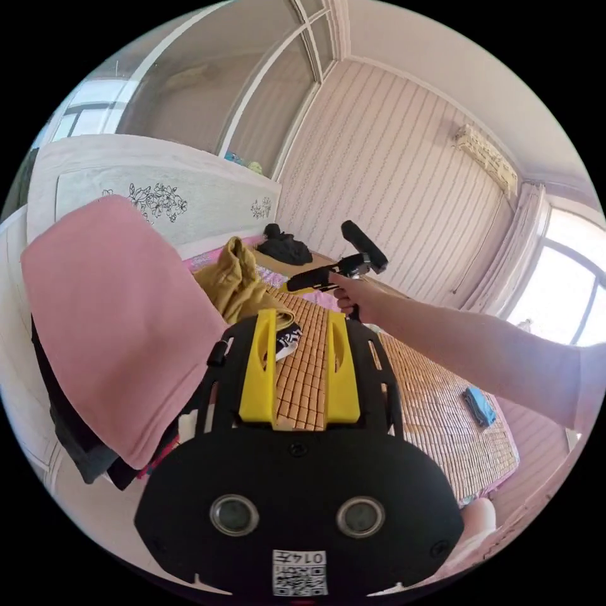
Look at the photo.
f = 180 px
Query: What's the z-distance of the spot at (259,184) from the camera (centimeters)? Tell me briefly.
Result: The camera is 108.3 centimetres from the spot at (259,184).
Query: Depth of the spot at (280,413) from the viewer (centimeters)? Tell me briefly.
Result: I'd say 36.6 centimetres.
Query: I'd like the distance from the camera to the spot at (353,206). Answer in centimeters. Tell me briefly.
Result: Its depth is about 153.9 centimetres.
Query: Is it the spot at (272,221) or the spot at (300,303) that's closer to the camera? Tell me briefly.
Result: The spot at (300,303) is nearer.
